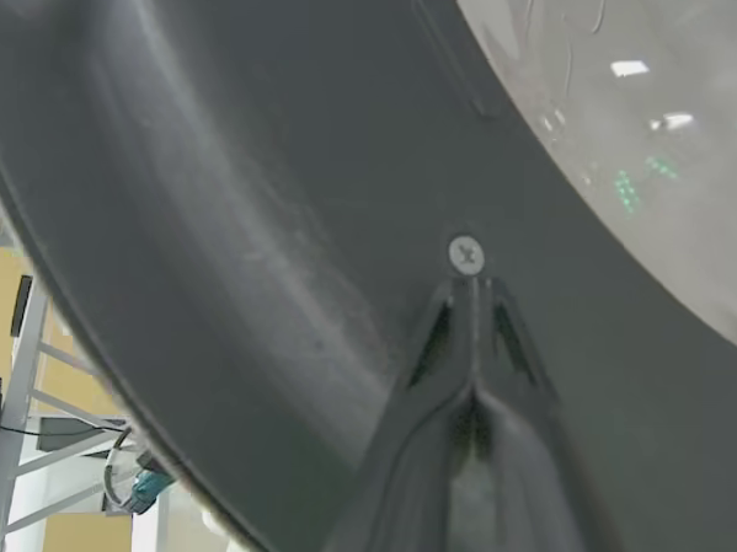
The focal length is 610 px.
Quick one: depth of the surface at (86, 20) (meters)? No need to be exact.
The surface at (86, 20) sits about 0.12 meters away.
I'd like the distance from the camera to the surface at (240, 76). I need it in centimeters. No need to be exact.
The surface at (240, 76) sits about 12 centimeters away.
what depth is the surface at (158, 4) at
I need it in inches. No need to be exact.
Roughly 5 inches from the viewpoint.
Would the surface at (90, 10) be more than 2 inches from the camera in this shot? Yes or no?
yes
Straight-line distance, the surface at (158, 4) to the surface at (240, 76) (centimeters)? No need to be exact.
It comes to 2 centimeters.
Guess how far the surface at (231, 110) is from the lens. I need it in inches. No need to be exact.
That's 5 inches.
